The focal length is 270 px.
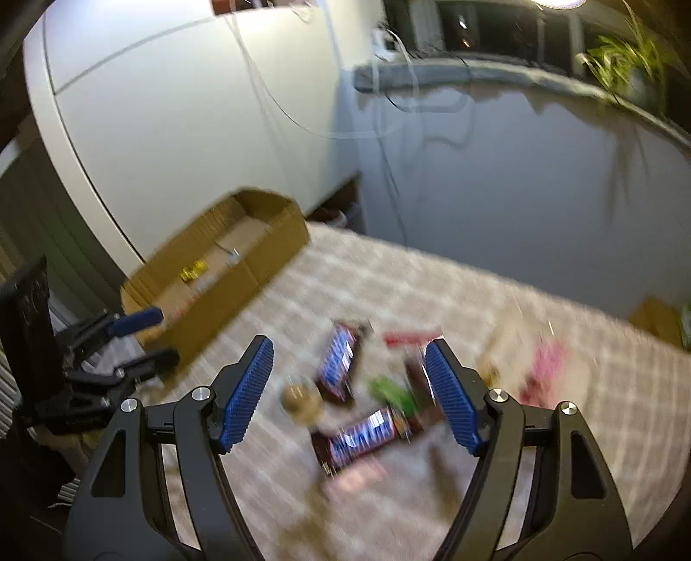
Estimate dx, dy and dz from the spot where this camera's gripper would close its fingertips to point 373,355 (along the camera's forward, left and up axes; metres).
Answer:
(0.102, -0.022, -0.038)

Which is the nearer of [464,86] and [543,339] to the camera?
[543,339]

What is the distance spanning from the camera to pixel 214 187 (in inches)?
16.89

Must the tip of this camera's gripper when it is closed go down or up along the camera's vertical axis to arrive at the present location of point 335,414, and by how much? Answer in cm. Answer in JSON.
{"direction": "down", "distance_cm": 8.1}

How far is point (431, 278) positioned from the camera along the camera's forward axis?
0.908 feet

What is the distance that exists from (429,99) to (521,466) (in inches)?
25.95

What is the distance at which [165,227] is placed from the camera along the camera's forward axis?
373mm

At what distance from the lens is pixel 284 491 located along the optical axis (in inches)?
6.05

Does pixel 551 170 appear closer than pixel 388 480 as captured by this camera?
No

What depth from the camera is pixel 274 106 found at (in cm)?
45.9

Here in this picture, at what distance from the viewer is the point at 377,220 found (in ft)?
2.91

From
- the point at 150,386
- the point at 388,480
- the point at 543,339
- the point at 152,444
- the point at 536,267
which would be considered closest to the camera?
the point at 152,444

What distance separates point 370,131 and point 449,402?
71.8 centimetres

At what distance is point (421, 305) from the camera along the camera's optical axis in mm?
257

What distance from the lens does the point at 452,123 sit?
0.51 meters

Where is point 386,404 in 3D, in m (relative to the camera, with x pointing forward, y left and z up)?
(0.195, -0.032, -0.106)

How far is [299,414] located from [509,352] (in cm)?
19.1

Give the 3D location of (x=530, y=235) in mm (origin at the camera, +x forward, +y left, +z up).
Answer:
(557, -467, 95)

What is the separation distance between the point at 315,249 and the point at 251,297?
0.10 m

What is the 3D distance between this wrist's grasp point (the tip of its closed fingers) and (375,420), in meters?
0.09

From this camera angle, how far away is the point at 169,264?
1.131 ft

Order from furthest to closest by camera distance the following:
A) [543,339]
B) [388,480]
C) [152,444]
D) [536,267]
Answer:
[536,267] → [543,339] → [388,480] → [152,444]

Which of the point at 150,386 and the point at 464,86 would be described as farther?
the point at 464,86

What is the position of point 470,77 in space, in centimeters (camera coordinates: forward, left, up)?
(39.3, -25.4, 40.5)

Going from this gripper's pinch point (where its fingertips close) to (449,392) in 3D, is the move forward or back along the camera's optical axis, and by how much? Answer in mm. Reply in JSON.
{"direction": "back", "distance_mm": 47}

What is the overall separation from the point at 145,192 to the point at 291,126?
1.118 feet

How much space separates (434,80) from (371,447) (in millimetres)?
641
